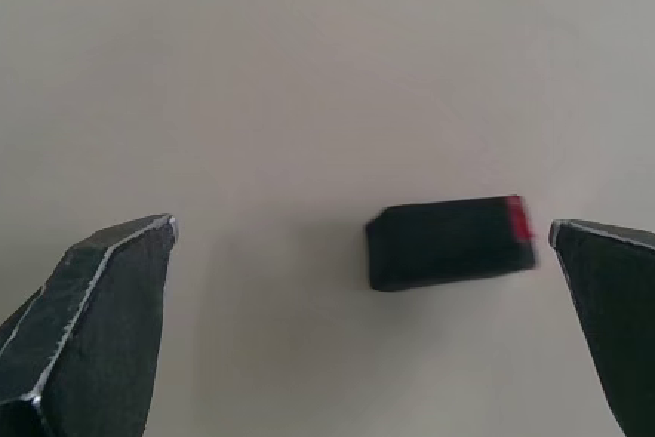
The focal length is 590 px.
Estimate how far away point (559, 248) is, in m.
0.099
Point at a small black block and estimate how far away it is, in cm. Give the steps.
Pixel: (467, 239)
Endpoints: (370, 252), (528, 229)
Span in pixels = √((528 − 370)² + (252 − 229)²) = 160 px
True span ≈ 3.2 cm
Depth = focal length × true span / span in pixels = 590 × 3.2 / 160 = 11.8 cm
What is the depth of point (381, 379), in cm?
10.9
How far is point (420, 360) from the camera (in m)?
0.112
